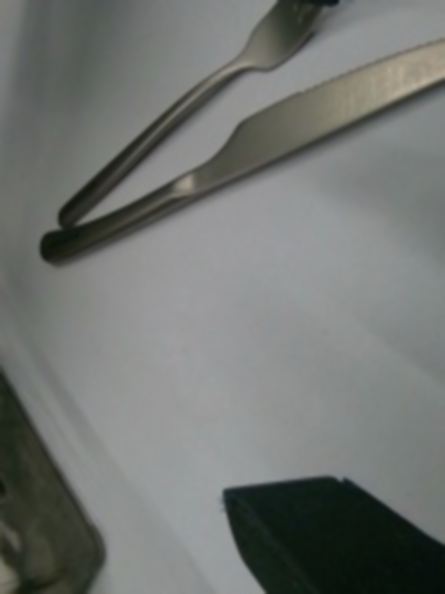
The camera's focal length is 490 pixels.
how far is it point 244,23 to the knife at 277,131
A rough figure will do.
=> About 6 cm apart.
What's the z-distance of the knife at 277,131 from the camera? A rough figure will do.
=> Close to 17 cm.
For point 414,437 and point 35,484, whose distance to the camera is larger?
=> Point 35,484 sits farther back.
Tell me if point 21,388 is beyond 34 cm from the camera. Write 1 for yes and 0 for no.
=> 0
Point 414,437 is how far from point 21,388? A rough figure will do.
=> Around 21 cm.
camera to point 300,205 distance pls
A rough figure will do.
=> Estimated at 17 cm.
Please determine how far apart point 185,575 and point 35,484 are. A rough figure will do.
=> My estimate is 8 cm.
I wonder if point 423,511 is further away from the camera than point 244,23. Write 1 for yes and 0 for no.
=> 0
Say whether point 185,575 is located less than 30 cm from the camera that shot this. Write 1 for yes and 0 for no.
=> 1
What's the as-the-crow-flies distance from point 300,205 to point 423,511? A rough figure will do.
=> roughly 10 cm
